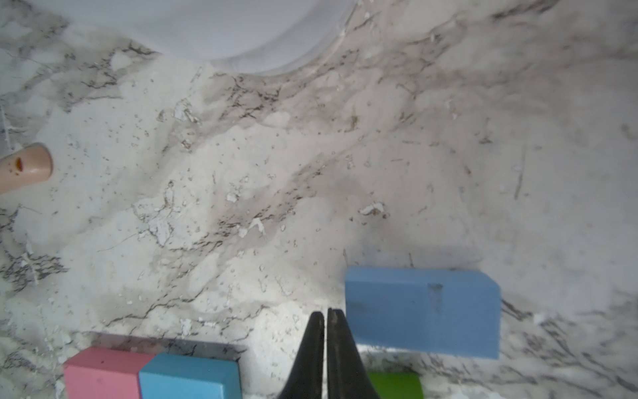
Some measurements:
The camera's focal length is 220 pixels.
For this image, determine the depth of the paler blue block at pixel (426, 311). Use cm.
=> 9.2
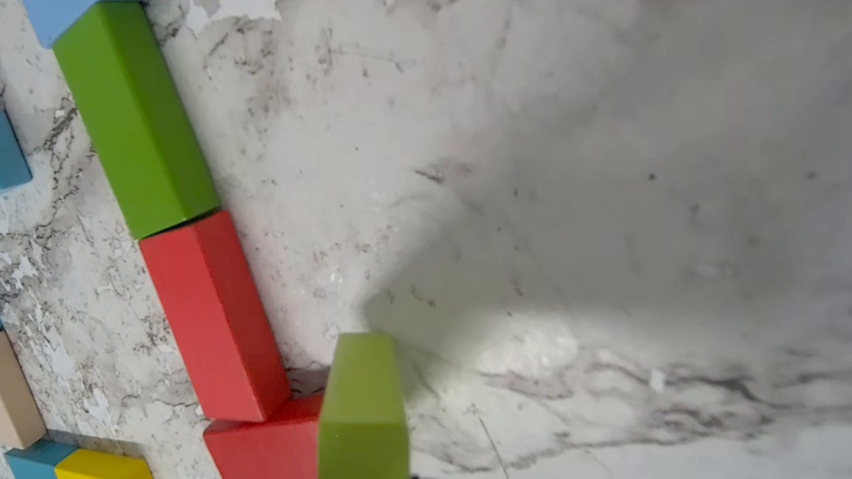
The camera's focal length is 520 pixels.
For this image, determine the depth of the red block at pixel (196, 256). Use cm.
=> 15.2
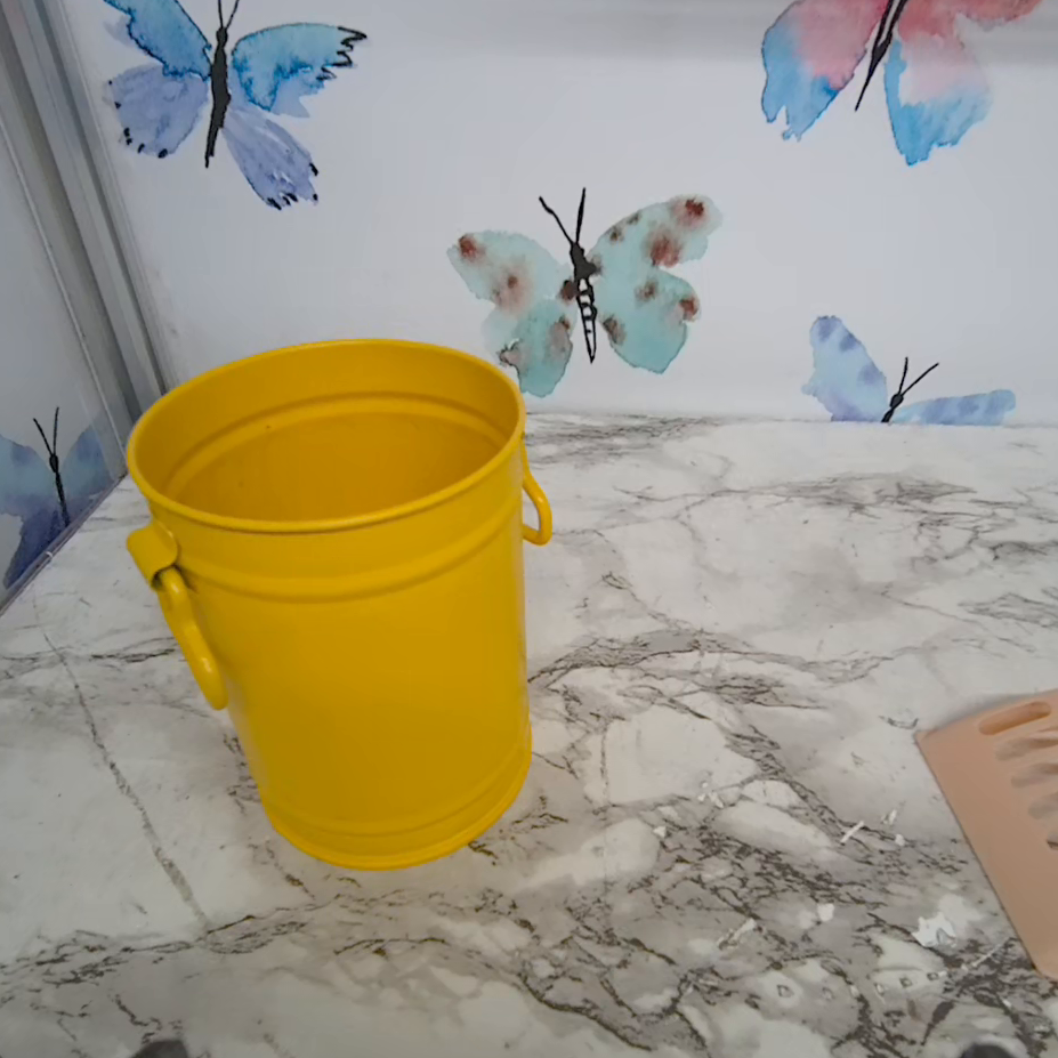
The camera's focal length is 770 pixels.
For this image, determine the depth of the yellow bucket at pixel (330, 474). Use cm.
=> 23.6
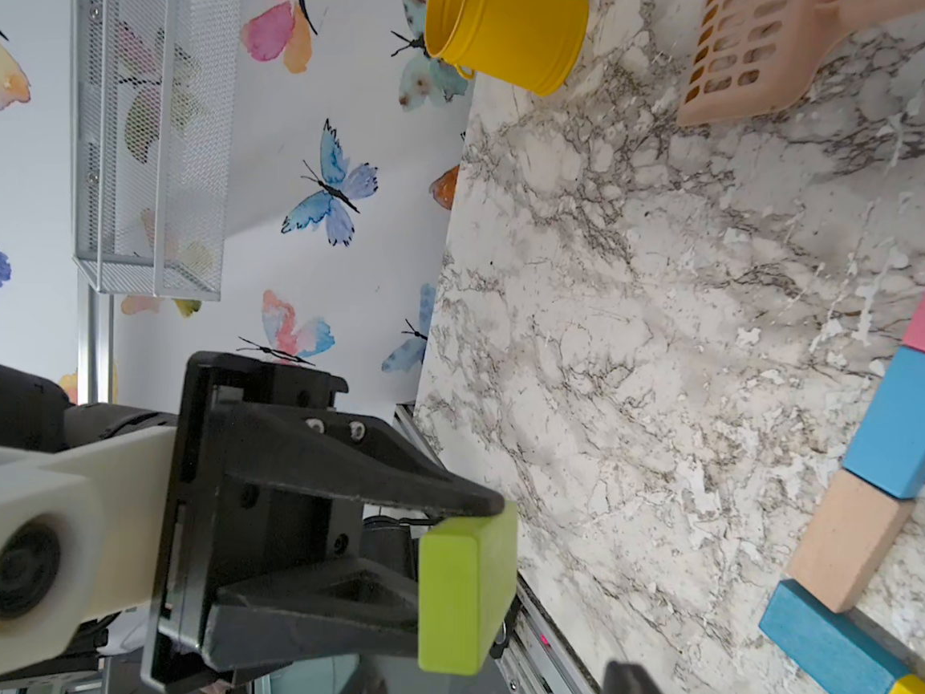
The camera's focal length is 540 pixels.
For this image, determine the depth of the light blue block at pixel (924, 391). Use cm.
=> 23.0
